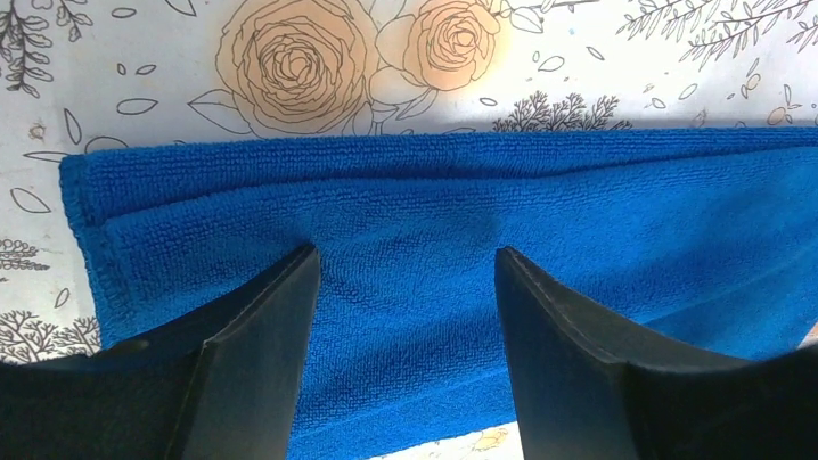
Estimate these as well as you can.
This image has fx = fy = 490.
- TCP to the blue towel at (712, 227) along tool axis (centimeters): 3.5
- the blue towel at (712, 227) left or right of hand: right
